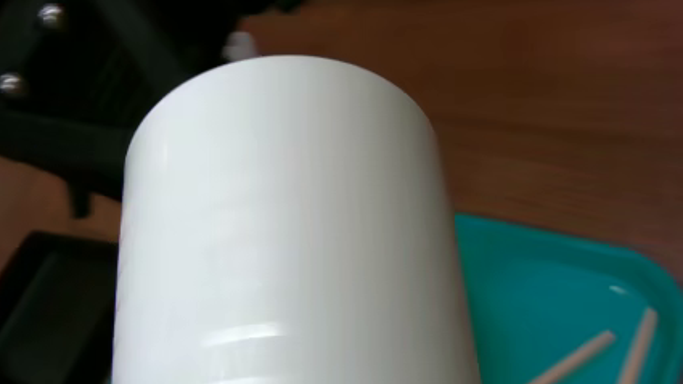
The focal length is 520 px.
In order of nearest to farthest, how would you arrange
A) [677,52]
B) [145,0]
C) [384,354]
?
1. [384,354]
2. [145,0]
3. [677,52]

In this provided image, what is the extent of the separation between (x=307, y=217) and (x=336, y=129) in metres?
0.02

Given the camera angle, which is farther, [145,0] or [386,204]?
[145,0]

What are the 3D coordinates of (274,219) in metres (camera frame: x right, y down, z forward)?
(-0.010, 0.004, 0.078)

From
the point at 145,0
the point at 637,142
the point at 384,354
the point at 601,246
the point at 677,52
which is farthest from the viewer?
the point at 677,52

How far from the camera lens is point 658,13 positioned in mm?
450

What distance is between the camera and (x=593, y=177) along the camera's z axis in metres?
0.39

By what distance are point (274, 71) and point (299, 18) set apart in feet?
2.29

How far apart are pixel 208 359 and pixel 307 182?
0.03 meters

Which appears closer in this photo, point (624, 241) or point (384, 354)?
point (384, 354)

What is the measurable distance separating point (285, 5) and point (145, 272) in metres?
0.15

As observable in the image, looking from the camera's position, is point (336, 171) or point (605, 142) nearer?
point (336, 171)

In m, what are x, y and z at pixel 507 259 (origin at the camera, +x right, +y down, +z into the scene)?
(0.116, 0.048, 0.377)

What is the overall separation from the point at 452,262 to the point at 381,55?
1.760 ft

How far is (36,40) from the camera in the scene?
0.444 ft

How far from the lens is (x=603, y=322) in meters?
0.32

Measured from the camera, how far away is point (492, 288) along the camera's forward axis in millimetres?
369

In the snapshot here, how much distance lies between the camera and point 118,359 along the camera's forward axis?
82 millimetres

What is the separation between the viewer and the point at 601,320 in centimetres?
32.3

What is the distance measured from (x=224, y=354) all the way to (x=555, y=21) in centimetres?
51.2

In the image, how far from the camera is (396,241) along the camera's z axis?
83 mm

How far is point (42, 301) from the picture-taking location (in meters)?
0.64

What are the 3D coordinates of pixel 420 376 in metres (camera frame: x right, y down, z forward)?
(0.011, 0.026, 0.074)
